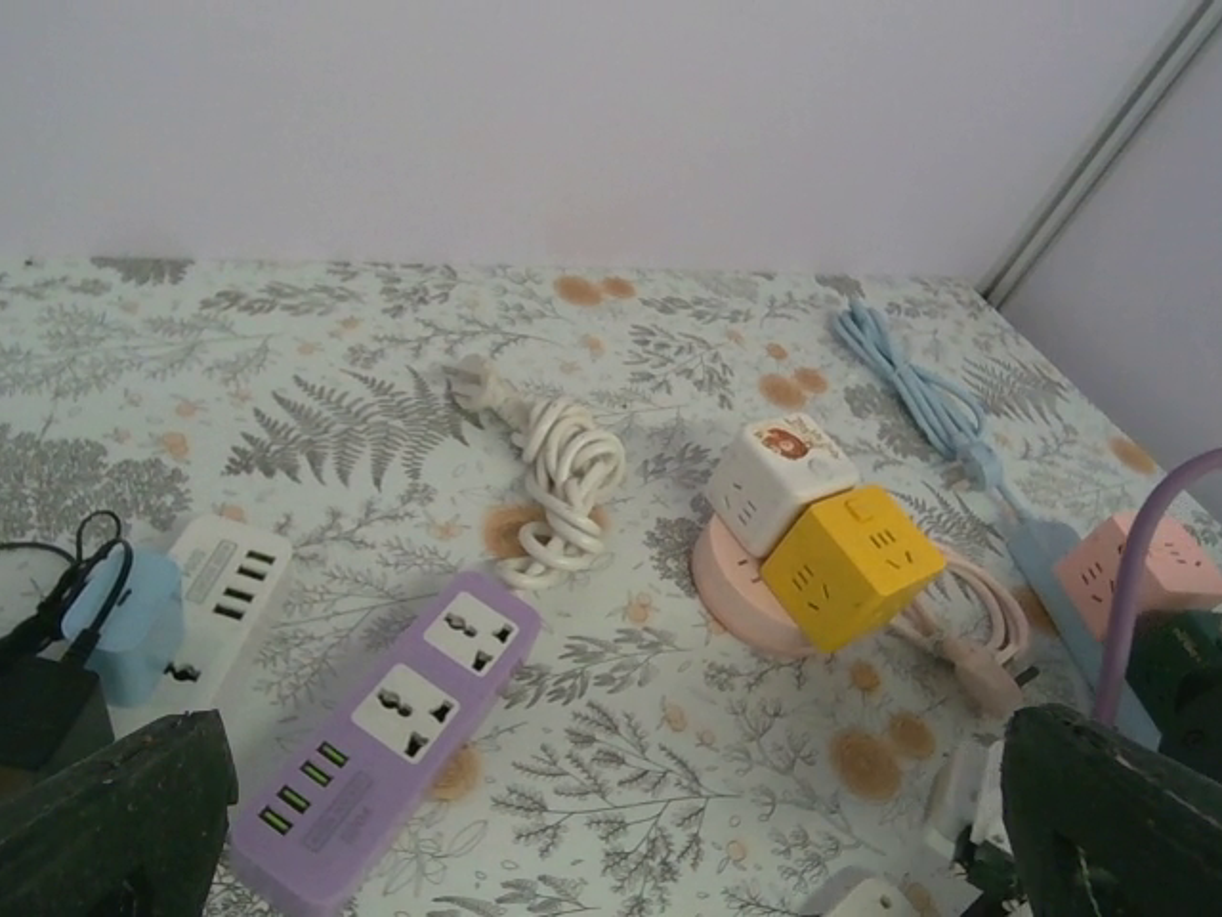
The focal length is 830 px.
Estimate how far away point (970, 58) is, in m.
0.681
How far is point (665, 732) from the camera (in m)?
0.410
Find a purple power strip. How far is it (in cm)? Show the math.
Pixel: (377, 736)
Edge pixels: (336, 703), (433, 781)
Span in the image = √((433 - 336)² + (781 - 703)²) = 124 px
Physical span ≈ 5.1 cm
Depth = focal length × physical span / span in the image = 830 × 5.1 / 124 = 34.1 cm
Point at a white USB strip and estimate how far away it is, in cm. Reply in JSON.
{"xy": [222, 595], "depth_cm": 35.7}
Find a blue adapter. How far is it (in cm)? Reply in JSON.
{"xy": [136, 621], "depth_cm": 29.4}
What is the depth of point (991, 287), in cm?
93.4
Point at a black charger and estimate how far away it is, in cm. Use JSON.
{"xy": [33, 717], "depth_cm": 25.4}
